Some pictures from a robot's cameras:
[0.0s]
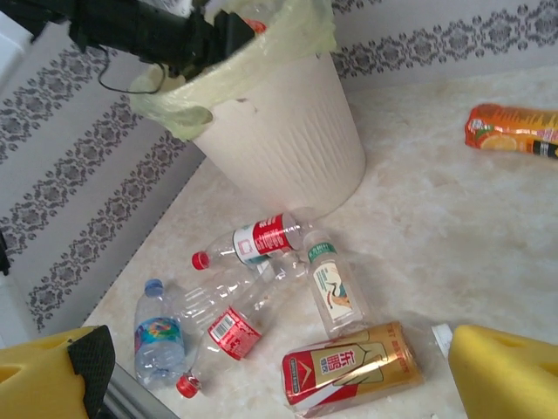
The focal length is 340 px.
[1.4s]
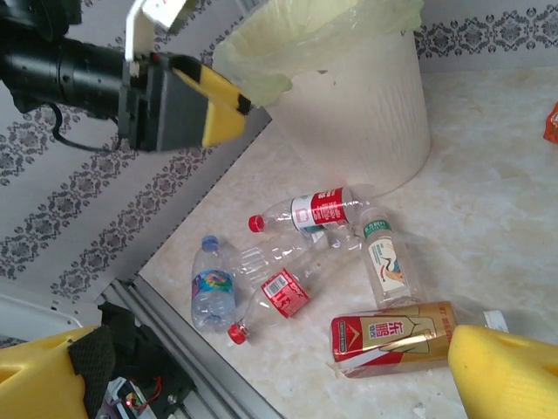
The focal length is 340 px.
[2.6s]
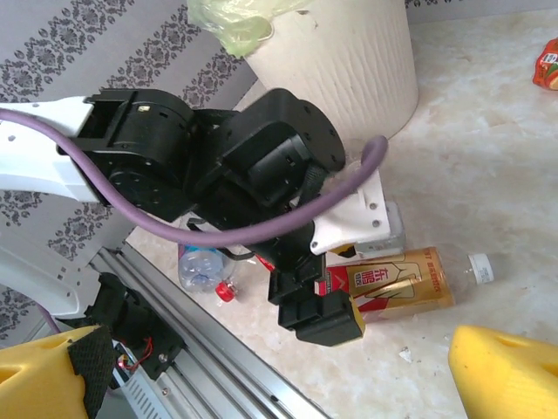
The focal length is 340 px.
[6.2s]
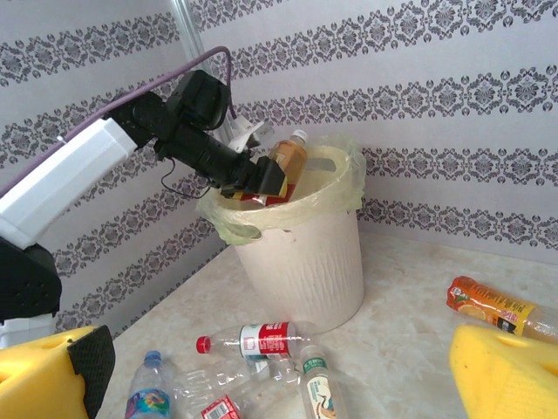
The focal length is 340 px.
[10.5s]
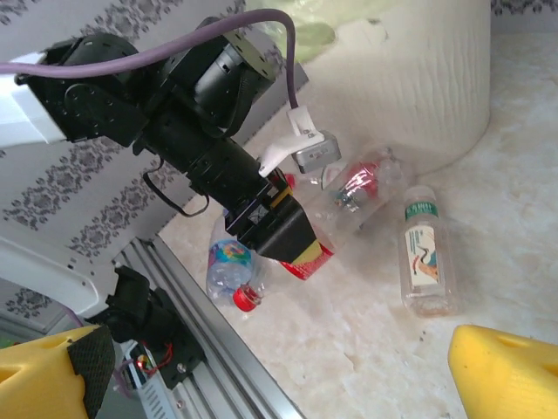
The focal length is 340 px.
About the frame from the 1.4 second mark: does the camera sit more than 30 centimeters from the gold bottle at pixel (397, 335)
yes
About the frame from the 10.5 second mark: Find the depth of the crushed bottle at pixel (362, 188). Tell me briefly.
About 46.5 centimeters from the camera.
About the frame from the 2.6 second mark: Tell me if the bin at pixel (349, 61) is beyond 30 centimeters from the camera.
yes
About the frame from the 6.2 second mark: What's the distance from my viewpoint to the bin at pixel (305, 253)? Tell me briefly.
I'd estimate 55.9 centimeters.
